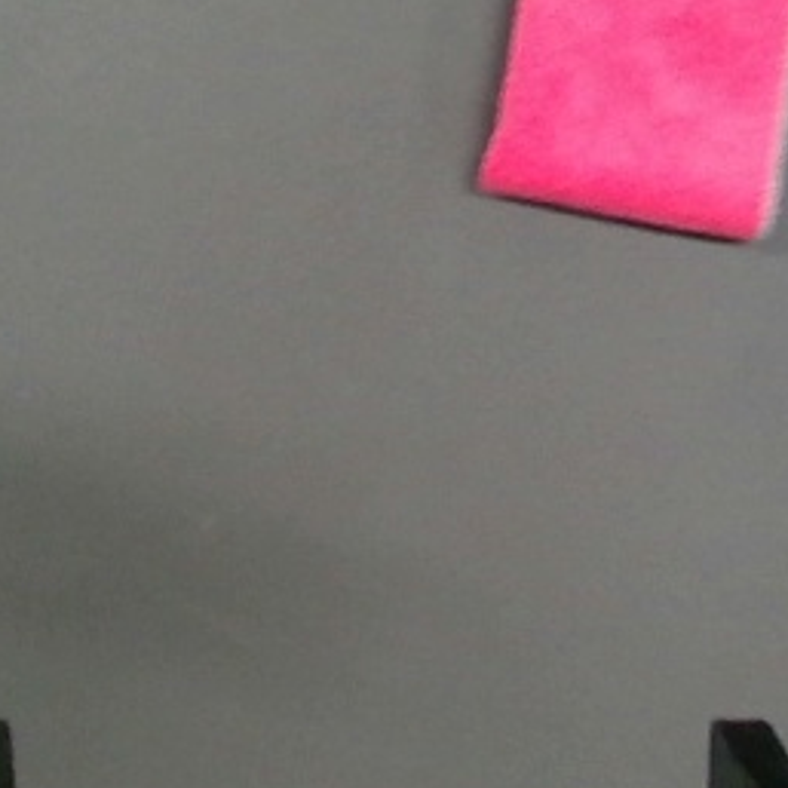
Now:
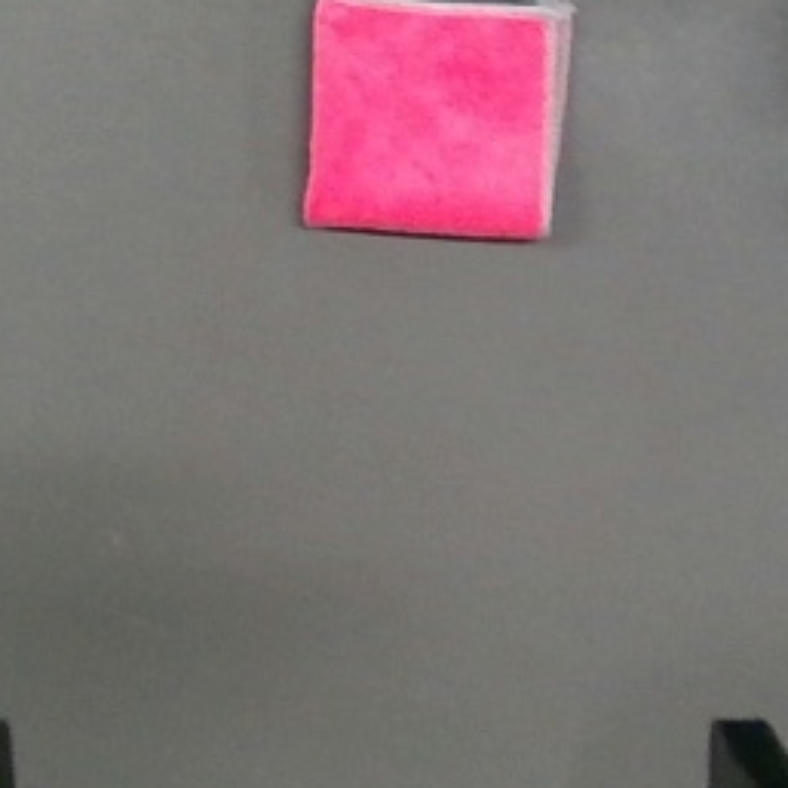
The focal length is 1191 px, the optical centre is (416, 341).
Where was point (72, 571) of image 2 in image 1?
[151, 554]
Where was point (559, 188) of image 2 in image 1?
[785, 185]
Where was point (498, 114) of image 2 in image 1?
[725, 89]
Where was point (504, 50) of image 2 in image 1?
[743, 14]
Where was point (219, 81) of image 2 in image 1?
[401, 10]
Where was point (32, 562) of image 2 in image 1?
[107, 538]
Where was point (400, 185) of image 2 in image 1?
[600, 157]
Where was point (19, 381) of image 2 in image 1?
[122, 329]
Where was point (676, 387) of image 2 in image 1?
out of view
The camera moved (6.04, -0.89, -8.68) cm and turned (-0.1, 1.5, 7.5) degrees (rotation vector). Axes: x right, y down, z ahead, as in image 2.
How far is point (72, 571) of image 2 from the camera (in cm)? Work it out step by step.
Match in image 1: (151, 554)
Lens distortion: small
With the camera's turn undone = (151, 554) rotated by (0.1, -1.5, -7.5) degrees = (148, 588)
Parallax in x = 148 - 72 = 76 px
Pixels from centre = 148 - 416 = -268 px
Depth = (focal length · move right - pixels from centre · move ahead) / parallax = (1191 · 6.04 - (-268) · (-8.68)) / 76 = (7193.64 - 2326.24) / 76 = 4867.4 / 76 = 64.0 cm
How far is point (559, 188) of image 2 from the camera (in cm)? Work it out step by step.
Match in image 1: (785, 185)
Lens distortion: small
With the camera's turn undone = (785, 185) rotated by (0.1, -1.5, -7.5) degrees = (728, 140)
Parallax in x = 728 - 559 = 169 px
Pixels from centre = 728 - 416 = 312 px
Depth = (focal length · move right - pixels from centre · move ahead) / parallax = (1191 · 6.04 - 312 · (-8.68)) / 169 = (7193.64 - (-2708.16)) / 169 = 9901.8 / 169 = 58.6 cm
